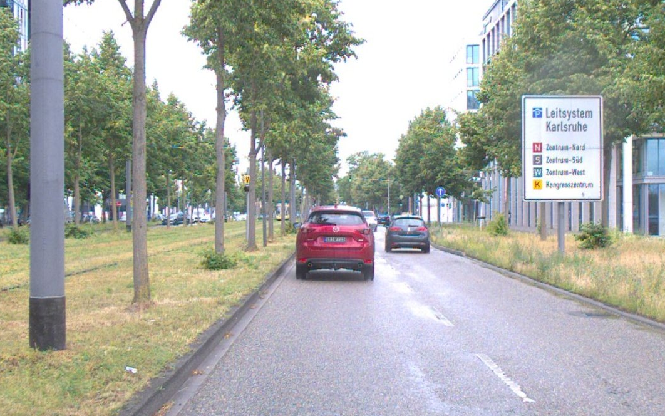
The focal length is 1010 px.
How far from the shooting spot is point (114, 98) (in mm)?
55401

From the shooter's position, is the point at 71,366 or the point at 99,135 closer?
the point at 71,366

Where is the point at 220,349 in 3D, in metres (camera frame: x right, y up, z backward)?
(-1.24, -1.49, -11.18)

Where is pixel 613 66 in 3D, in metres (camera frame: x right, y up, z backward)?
(9.02, 4.32, -32.21)

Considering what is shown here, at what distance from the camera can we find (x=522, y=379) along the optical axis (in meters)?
9.60

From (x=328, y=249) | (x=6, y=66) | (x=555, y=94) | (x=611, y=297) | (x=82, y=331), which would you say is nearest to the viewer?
(x=82, y=331)

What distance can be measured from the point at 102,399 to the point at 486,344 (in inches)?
223

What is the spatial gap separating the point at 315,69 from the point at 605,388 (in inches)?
1009

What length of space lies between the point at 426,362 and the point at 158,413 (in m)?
3.66

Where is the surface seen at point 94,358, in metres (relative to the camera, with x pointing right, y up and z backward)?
(-2.21, -1.34, -9.44)

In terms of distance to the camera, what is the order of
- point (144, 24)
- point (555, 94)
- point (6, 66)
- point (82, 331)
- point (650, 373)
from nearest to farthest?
point (650, 373) → point (82, 331) → point (144, 24) → point (555, 94) → point (6, 66)

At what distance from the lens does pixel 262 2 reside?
85.5ft

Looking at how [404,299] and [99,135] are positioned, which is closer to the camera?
[404,299]

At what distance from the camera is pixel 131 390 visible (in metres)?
7.77

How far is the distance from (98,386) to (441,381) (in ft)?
10.3

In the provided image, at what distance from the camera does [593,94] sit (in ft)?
104

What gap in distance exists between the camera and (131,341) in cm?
1046

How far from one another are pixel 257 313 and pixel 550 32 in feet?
76.3

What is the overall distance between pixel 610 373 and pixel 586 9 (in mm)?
25539

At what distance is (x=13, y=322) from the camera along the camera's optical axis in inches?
538

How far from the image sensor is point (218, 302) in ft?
48.5

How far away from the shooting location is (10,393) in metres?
7.83

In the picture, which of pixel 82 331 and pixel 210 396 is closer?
pixel 210 396
